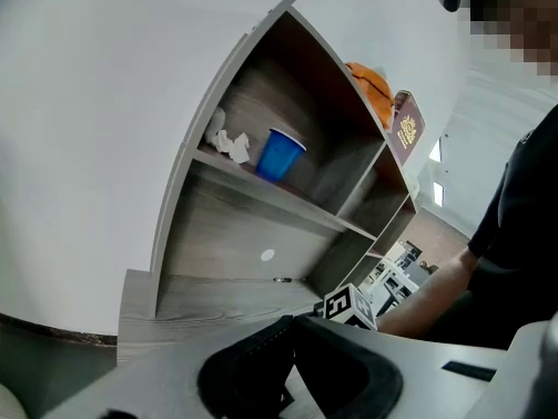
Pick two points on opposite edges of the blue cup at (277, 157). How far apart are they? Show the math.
Physical size ≈ 5.7 cm
Edge pixels: (263, 149), (292, 166)
Size in the image = √((292 − 263)² + (166 − 149)²) = 34 px
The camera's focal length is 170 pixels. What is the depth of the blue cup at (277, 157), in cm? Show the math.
Distance from the camera = focal length × physical size ÷ size in the image = 170 × 5.7 ÷ 34 = 28.5 cm
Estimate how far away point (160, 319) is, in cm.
27.3
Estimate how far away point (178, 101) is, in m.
0.202
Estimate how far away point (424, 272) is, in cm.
236.0
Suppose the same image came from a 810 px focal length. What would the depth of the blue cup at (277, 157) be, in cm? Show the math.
Distance from the camera = focal length × physical size ÷ size in the image = 810 × 5.7 ÷ 34 = 135.8 cm
